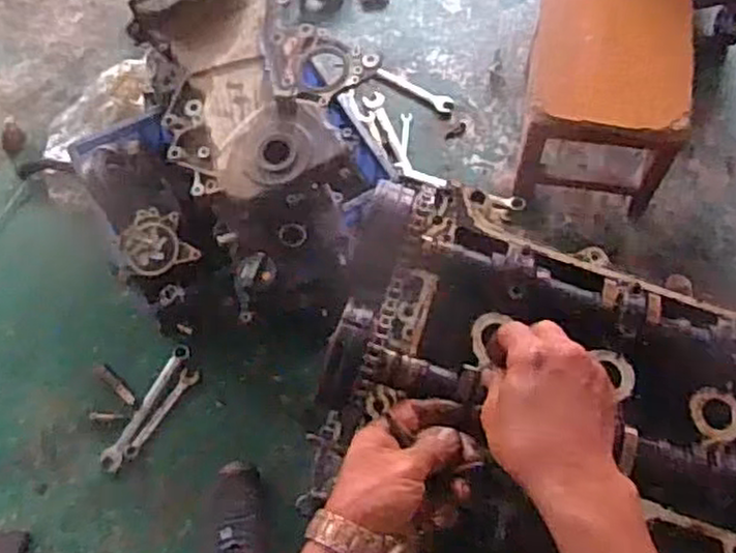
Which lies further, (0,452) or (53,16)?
(53,16)

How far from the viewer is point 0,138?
1.295 metres

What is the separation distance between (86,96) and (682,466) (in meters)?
1.089

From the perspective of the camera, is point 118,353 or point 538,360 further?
point 118,353

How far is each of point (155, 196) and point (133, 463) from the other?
383 millimetres

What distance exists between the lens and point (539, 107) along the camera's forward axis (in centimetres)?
110.7

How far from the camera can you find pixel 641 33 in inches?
40.42

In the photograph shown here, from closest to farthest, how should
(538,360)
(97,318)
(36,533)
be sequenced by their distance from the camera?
(538,360) < (36,533) < (97,318)

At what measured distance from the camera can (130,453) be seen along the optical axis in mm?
1060

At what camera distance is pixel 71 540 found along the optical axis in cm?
101.9

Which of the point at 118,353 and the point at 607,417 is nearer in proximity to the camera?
the point at 607,417

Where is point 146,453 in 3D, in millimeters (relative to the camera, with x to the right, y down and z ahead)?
(-319, 253, 1068)

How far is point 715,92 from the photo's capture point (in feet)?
4.133

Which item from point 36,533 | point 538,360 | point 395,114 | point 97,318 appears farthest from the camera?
point 395,114

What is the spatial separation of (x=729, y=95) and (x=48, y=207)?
1.177 metres

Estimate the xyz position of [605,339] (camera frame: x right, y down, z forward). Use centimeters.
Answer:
(18.2, 4.8, 57.0)

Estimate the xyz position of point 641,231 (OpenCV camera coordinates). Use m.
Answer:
(0.461, -0.077, 1.248)

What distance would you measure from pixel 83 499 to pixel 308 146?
1.917ft

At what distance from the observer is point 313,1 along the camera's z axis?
55.62 inches

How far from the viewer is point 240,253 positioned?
3.412ft

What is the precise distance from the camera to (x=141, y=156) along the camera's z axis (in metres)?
1.072

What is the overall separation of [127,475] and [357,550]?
70.9 cm

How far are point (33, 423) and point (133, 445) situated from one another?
0.157m
